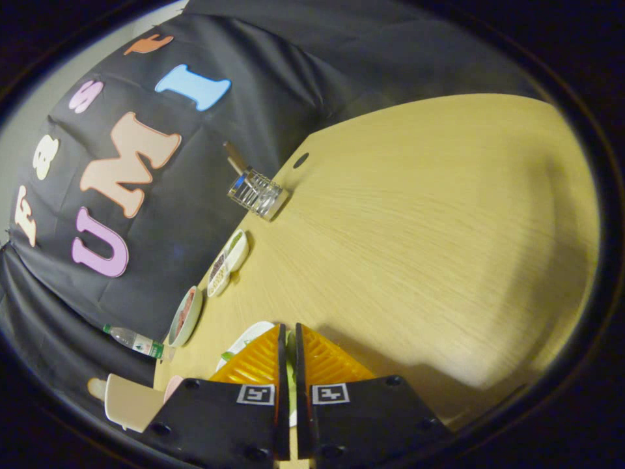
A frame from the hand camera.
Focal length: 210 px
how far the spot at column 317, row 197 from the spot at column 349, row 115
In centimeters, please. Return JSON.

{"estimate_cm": 64.3}

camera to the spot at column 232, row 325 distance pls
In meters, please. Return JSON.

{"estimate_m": 0.271}

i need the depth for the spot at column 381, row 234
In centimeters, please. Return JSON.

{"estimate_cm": 16.3}

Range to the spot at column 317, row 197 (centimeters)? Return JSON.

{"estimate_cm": 31.7}

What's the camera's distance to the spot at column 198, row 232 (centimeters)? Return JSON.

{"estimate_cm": 71.0}

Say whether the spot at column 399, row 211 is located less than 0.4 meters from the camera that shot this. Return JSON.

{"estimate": true}

